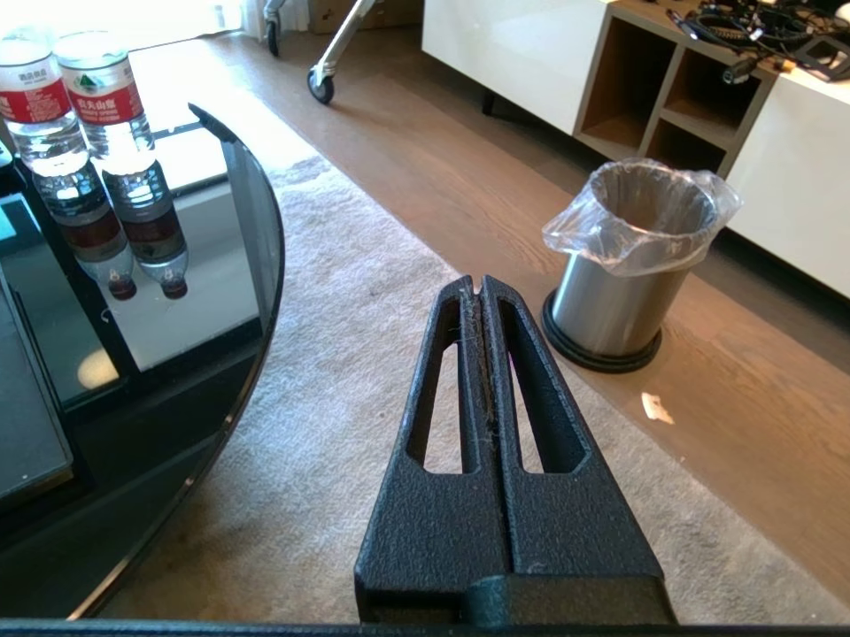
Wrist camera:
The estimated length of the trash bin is 36.0 cm.
